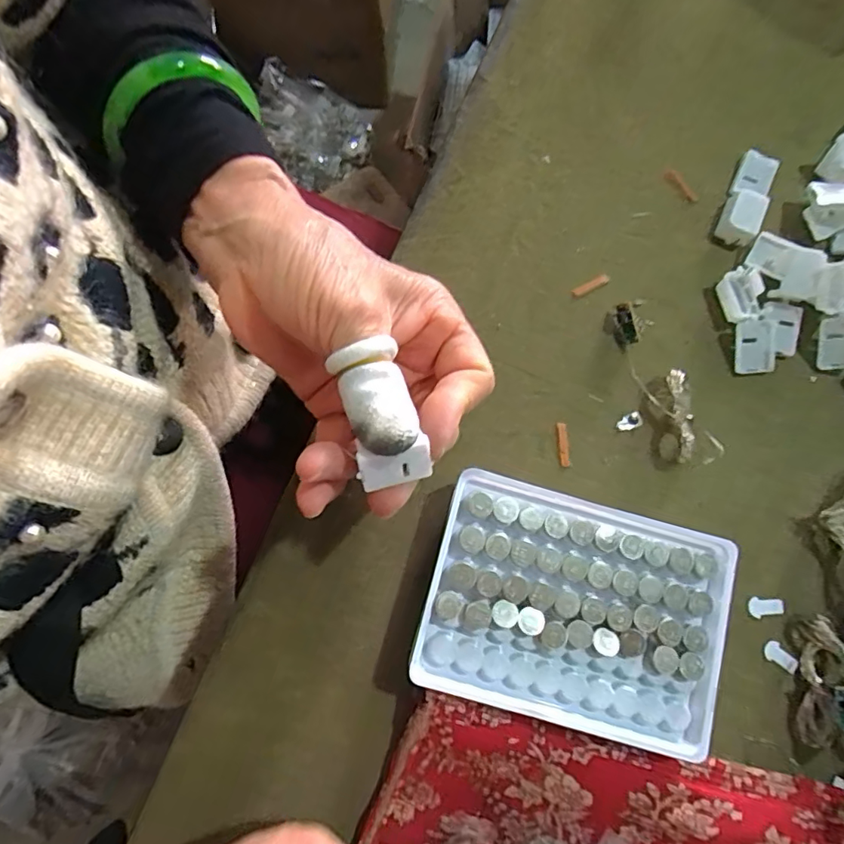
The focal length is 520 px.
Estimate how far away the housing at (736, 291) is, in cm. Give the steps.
Edges: (733, 269), (752, 318)
Real size ≈ 2.8 cm
Size in the image = √((752 - 733)² + (318 - 269)²) = 53 px
Depth = focal length × real size / size in the image = 520 × 2.8 / 53 = 27.5 cm
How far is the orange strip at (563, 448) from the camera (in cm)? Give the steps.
Edges: (561, 422), (565, 468)
Real size ≈ 2.4 cm
Size in the image = √((565 - 561)² + (468 - 422)²) = 46 px
Depth = focal length × real size / size in the image = 520 × 2.4 / 46 = 27.1 cm
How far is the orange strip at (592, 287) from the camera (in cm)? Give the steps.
Edges: (571, 296), (609, 276)
Real size ≈ 2.3 cm
Size in the image = √((609 - 571)² + (296 - 276)²) = 43 px
Depth = focal length × real size / size in the image = 520 × 2.3 / 43 = 27.8 cm
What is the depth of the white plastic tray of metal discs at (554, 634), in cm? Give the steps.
Edges: (433, 570), (724, 653)
Real size ≈ 13.8 cm
Size in the image = √((724 - 433)² + (653 - 570)²) = 303 px
Depth = focal length × real size / size in the image = 520 × 13.8 / 303 = 23.7 cm
